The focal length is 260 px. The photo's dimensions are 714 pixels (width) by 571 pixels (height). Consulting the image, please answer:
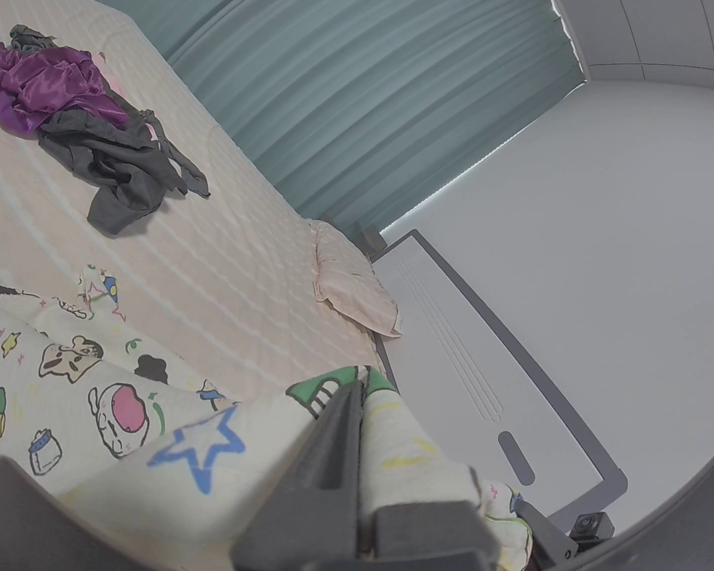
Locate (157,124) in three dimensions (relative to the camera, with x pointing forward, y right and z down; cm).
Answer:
(52.2, -55.1, -41.8)

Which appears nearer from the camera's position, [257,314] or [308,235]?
[257,314]

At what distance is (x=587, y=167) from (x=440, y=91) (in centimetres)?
99.2

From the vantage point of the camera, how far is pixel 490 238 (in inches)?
43.38

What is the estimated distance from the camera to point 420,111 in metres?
1.396

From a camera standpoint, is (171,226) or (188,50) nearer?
(171,226)

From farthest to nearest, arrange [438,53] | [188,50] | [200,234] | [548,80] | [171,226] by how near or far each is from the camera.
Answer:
[548,80], [438,53], [188,50], [200,234], [171,226]

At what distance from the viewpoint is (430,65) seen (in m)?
1.235

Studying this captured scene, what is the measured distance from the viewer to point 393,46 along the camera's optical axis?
45.17 inches

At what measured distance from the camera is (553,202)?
3.157 ft

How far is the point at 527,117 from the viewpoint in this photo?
147.1cm

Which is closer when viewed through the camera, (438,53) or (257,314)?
(257,314)

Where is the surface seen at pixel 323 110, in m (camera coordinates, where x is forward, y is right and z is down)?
(1.324, -0.205, -1.022)

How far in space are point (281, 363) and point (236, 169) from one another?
2.615 ft

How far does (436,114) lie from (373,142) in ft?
1.500

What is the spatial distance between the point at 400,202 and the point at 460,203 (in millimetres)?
452

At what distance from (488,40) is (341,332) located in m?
1.994

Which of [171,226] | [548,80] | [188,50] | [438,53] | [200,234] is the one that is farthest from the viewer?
[548,80]

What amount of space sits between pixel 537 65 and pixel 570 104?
38.8cm

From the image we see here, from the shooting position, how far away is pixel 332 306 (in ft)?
3.101

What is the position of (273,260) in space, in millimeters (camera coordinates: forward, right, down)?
(765, -250, -73)

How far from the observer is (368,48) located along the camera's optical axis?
114.2cm

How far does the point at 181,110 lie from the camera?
2.384ft
